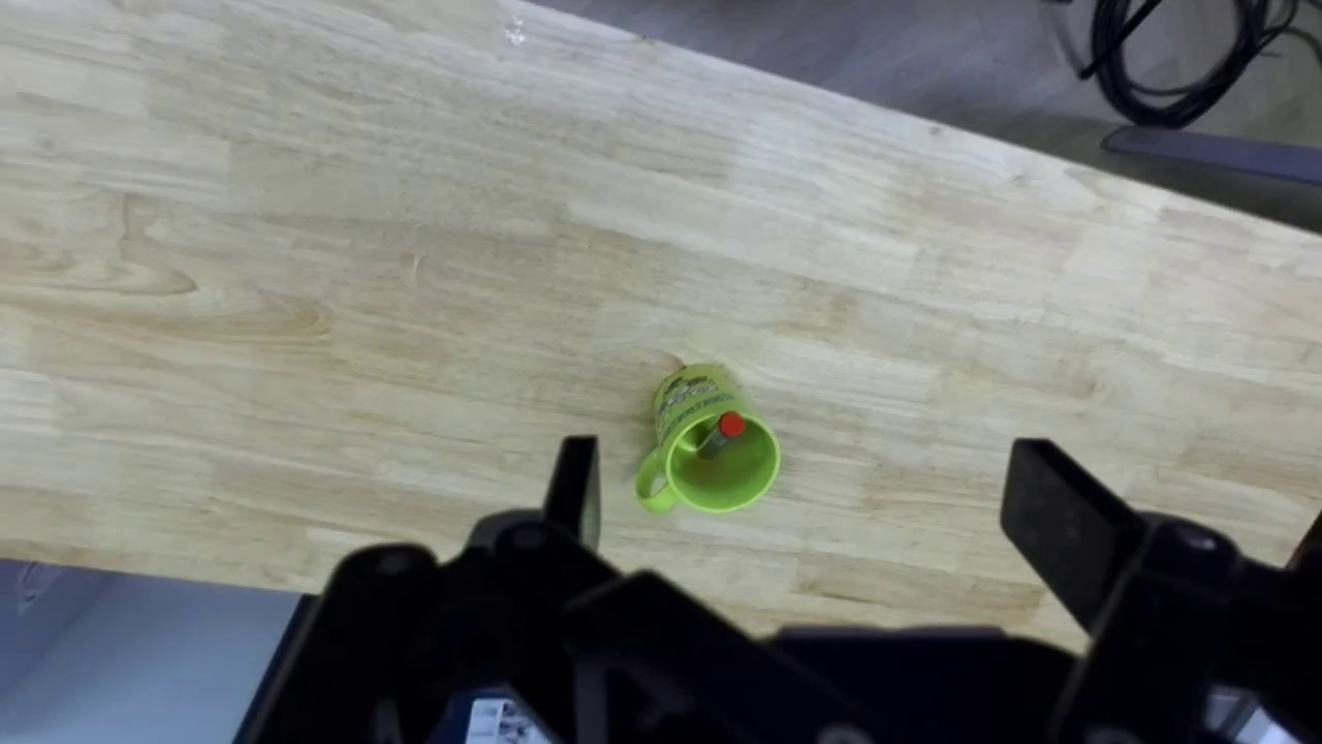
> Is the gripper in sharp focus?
No, it's a bit blurry
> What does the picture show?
A black gripper is over a light wooden table, where a green mug holds a red-ended object.
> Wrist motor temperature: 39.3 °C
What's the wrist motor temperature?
39.3 °C
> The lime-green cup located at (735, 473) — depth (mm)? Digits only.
594
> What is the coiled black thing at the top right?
A cable
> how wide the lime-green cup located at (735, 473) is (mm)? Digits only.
89
